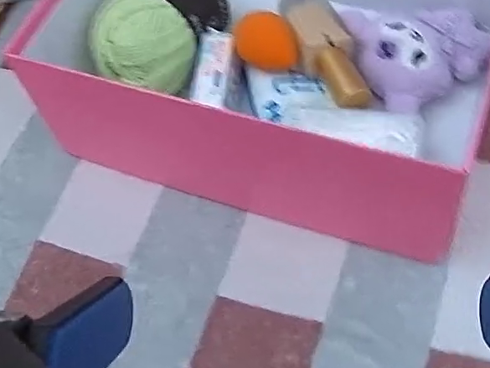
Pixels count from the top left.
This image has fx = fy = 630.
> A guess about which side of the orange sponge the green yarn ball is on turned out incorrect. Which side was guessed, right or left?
right
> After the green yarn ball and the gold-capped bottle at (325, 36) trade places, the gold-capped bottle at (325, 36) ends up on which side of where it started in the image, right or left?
left
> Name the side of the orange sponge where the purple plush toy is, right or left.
right
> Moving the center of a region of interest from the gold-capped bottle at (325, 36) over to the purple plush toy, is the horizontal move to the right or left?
right
